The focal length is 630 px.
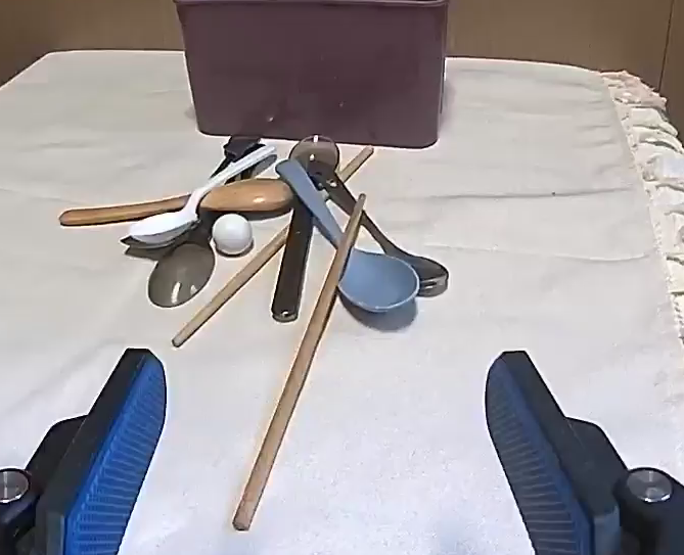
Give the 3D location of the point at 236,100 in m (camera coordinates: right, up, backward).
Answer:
(-0.075, 0.125, -0.432)

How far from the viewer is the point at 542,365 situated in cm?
26.7

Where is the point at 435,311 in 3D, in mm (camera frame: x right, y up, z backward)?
(44, -16, -299)

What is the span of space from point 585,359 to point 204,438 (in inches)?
6.57

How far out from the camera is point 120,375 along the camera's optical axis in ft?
0.35

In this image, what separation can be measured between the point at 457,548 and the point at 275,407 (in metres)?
0.10

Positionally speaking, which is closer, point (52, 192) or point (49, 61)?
point (52, 192)

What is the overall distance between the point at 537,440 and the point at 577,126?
1.322 ft

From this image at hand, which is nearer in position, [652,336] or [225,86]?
[652,336]

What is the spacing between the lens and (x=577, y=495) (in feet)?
0.26

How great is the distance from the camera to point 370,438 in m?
0.24

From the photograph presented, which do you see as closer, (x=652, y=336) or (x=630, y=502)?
(x=630, y=502)

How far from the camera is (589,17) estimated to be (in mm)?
521

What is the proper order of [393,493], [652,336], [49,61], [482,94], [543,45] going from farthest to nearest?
[49,61]
[543,45]
[482,94]
[652,336]
[393,493]

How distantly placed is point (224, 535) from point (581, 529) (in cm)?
16.5

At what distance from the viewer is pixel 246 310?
305 millimetres

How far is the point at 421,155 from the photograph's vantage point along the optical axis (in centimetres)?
41.9

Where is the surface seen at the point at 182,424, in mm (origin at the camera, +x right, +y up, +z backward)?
(-65, -62, -250)

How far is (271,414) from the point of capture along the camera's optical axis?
25.5cm

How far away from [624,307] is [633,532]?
0.24m

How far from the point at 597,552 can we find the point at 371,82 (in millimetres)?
370

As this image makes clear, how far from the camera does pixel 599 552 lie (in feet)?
0.23

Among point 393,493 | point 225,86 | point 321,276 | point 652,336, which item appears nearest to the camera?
point 393,493
